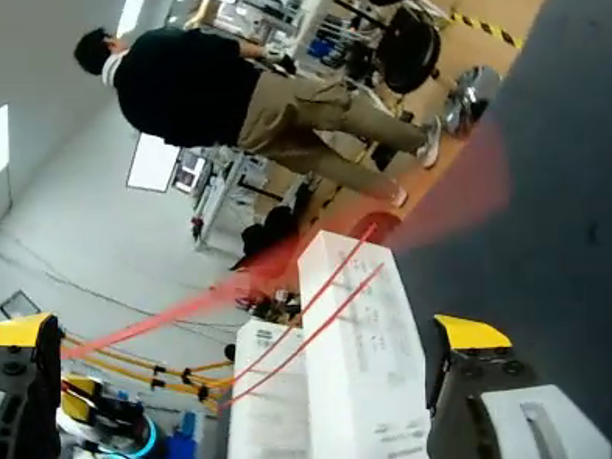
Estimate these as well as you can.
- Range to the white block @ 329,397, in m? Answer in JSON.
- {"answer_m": 0.27}
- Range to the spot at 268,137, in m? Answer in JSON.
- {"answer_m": 1.26}
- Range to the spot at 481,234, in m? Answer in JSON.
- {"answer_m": 0.30}
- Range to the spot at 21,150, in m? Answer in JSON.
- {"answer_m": 2.16}
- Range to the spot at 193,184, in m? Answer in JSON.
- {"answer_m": 2.56}
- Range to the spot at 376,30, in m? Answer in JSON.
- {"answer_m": 2.29}
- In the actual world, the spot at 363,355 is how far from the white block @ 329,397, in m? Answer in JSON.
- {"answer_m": 0.05}
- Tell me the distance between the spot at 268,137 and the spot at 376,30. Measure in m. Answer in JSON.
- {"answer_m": 1.78}
